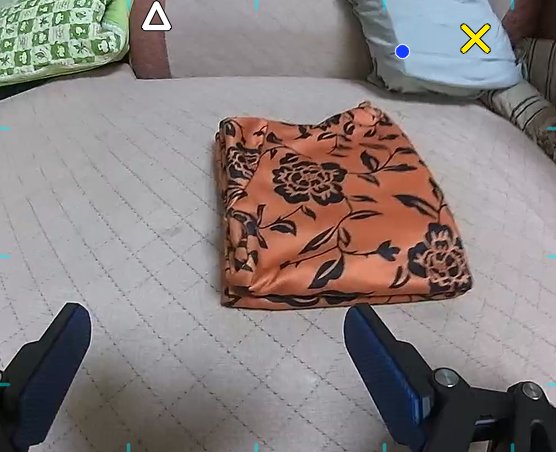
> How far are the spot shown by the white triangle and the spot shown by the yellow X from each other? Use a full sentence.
Measured point to point, the spot shown by the white triangle and the spot shown by the yellow X are 68.5 centimeters apart.
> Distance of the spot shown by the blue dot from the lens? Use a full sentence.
From the lens, the spot shown by the blue dot is about 54.3 centimeters away.
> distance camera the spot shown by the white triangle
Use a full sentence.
The depth of the spot shown by the white triangle is 59.9 centimeters.
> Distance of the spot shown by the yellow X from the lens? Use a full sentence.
The spot shown by the yellow X sits 56.7 centimeters from the camera.
